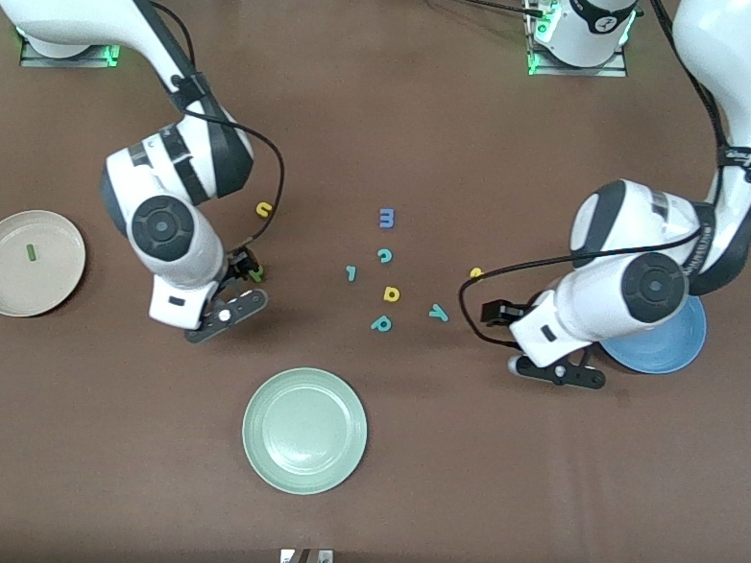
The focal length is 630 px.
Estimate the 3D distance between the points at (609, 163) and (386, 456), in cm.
69.3
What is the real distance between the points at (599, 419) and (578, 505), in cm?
14.6
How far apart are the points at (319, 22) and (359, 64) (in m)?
0.13
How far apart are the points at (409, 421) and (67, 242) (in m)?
0.68
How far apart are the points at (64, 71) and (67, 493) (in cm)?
81.3
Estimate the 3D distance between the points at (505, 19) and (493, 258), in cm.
53.3
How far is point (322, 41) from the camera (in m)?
1.27
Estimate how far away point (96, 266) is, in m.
1.12
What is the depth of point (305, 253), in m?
1.14
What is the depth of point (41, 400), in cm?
104.6
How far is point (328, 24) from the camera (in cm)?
128.9
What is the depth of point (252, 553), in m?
0.97
